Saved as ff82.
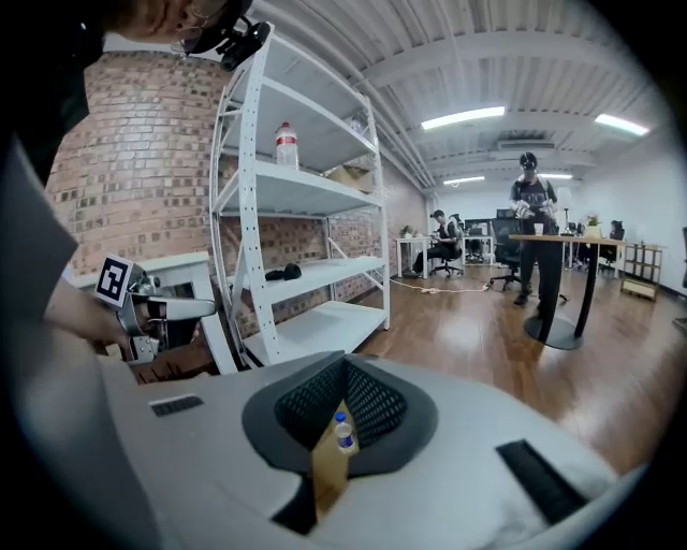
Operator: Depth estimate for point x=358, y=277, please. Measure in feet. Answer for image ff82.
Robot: approximately 7 ft
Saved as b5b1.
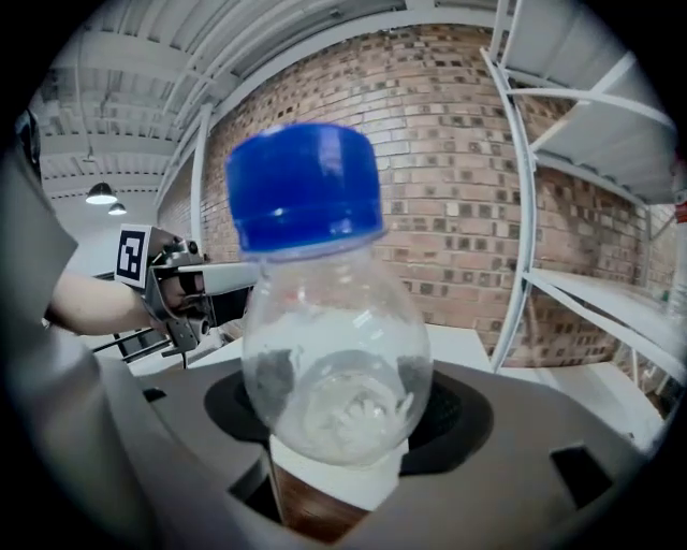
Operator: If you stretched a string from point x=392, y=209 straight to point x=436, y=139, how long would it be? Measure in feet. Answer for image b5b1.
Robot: approximately 1 ft
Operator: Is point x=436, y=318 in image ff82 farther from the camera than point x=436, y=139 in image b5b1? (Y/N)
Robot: Y
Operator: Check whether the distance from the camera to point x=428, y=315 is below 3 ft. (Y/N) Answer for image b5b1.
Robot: Y
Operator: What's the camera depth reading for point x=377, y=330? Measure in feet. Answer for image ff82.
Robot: approximately 4 ft
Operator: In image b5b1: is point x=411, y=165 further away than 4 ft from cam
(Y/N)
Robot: N
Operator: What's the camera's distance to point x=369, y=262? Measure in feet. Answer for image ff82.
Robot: approximately 3 ft
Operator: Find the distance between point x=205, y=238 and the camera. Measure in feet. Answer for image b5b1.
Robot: approximately 5 ft
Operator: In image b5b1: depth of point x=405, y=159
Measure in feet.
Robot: approximately 2 ft
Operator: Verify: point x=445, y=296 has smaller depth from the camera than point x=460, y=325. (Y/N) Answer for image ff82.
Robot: N
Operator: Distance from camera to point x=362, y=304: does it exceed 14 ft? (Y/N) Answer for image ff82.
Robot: N
